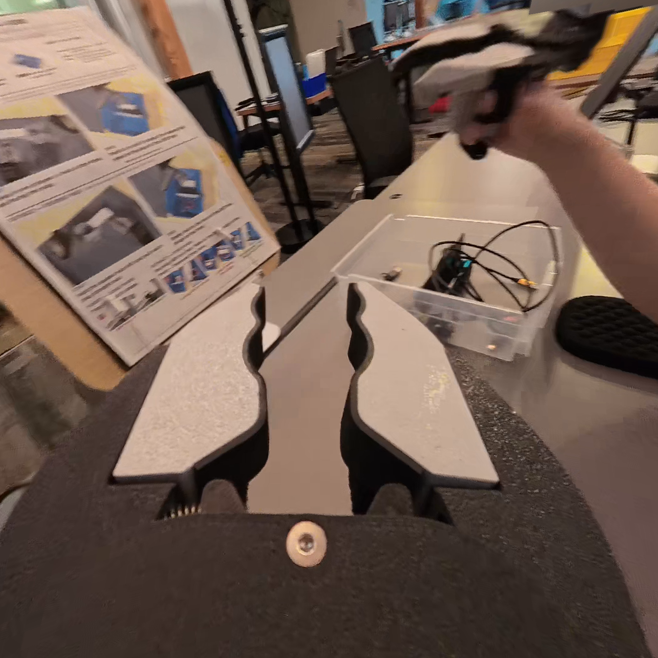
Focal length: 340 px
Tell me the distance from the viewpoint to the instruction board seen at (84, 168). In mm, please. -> About 368 millimeters.
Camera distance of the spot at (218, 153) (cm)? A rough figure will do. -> About 48 centimeters.
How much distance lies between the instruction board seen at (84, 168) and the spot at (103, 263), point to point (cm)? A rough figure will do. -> I'd say 11 centimeters.
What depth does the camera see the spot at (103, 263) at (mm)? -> Estimated at 380 millimeters.
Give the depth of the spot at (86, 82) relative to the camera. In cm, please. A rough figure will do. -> Maybe 39 centimeters.
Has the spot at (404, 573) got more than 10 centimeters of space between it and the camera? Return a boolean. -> false
